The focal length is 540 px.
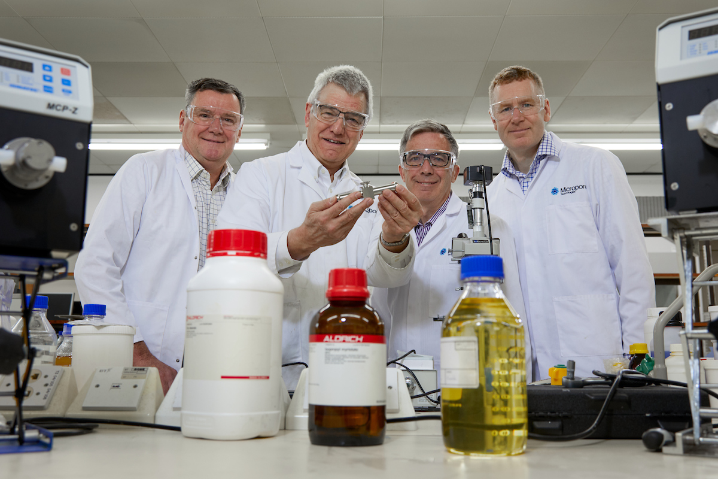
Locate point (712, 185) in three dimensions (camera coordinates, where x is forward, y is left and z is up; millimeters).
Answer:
(633, -415, 63)

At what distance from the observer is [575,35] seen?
3766 millimetres

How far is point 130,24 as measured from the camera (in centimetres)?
365

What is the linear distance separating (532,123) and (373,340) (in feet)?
5.77

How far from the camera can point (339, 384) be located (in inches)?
25.2

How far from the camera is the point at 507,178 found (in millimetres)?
2301

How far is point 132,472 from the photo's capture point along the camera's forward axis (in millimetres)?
519

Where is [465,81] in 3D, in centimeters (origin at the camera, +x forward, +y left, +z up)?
(443, -87, 130)

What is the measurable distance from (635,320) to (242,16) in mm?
2978

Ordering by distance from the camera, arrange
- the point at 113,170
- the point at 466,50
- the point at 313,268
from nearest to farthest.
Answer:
the point at 313,268, the point at 466,50, the point at 113,170

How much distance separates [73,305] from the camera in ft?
15.3

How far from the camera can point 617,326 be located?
1986 millimetres

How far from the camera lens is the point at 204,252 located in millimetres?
2025

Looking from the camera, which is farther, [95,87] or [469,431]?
[95,87]

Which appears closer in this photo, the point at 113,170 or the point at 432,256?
the point at 432,256

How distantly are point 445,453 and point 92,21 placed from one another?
12.9 ft

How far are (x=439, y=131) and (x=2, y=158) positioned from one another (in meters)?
1.76

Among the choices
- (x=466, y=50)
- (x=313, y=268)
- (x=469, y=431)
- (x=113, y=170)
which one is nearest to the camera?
(x=469, y=431)

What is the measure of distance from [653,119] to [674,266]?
1416mm

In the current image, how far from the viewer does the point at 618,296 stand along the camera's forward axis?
206 centimetres

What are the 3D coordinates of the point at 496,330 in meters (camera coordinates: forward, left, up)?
(0.62, -0.16, -0.11)

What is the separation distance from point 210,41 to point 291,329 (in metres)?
2.95

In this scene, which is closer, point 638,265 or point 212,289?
point 212,289
